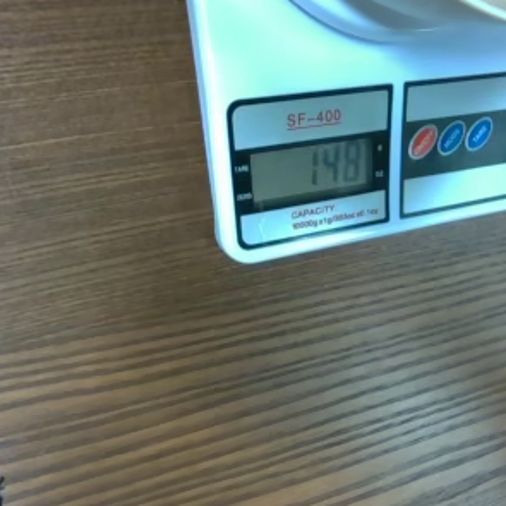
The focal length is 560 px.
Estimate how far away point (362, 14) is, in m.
0.187
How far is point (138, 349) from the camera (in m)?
0.224
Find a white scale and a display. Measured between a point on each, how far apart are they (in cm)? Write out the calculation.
White scale: pixel (369, 105), depth ≈ 21.3 cm
Display: pixel (313, 168), depth ≈ 21.3 cm
Offset in the image plane ≈ 3.3 cm
Depth offset = 21.3 - 21.3 = 0.0 cm
Straight-line distance = √(offset in the image plane² + depth offset²) = √(3.3² + 0.0²) = 3.3 cm
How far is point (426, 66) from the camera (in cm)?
21.6
